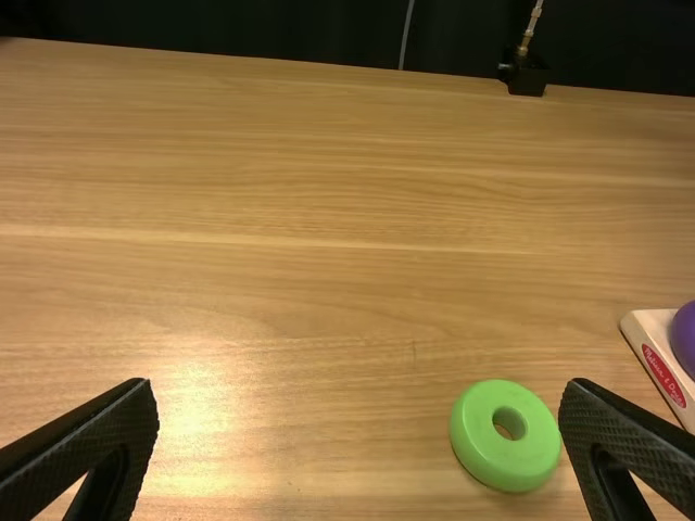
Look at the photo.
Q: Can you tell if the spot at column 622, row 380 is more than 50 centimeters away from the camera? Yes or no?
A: No.
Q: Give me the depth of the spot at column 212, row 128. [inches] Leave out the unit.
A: 16
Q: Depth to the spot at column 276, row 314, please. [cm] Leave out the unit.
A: 26
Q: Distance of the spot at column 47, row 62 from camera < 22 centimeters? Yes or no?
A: No.
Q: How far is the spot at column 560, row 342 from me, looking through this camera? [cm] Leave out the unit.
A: 27
